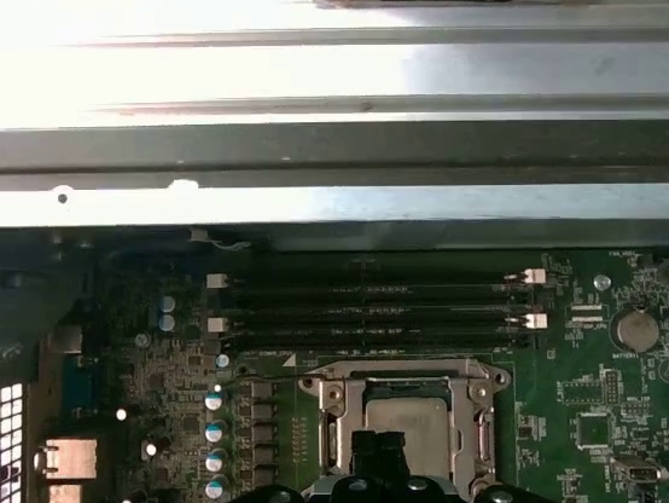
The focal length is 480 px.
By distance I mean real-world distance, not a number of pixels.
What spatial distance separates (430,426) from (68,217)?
0.603ft

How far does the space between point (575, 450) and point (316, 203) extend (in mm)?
211

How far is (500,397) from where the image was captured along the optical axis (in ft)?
0.753

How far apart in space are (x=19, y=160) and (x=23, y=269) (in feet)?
0.279

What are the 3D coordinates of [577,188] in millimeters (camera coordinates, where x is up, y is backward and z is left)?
(12, -88, -45)

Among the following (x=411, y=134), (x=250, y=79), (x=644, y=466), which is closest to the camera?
(x=411, y=134)

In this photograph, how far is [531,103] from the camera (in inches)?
10.63

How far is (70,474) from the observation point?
0.667ft

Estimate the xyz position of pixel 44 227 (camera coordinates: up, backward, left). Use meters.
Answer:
(0.005, -0.094, 0.057)

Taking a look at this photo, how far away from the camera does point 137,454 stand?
23.1cm

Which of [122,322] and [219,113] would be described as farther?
[219,113]

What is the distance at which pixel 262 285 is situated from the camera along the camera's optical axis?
0.777 feet

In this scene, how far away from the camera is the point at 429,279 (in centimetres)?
23.5

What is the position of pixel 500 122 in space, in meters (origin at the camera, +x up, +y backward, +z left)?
(0.024, -0.089, -0.031)

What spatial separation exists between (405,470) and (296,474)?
0.397 feet

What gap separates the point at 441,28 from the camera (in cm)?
27.2

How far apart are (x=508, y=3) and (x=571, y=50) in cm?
4.4

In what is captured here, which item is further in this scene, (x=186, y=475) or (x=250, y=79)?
(x=250, y=79)

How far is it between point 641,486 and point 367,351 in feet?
0.480

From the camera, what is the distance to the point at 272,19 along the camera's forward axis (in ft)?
0.905

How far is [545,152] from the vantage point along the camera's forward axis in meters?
0.088

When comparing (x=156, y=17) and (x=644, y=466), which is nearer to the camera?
(x=644, y=466)

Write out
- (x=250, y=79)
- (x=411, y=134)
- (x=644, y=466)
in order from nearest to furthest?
(x=411, y=134) → (x=644, y=466) → (x=250, y=79)
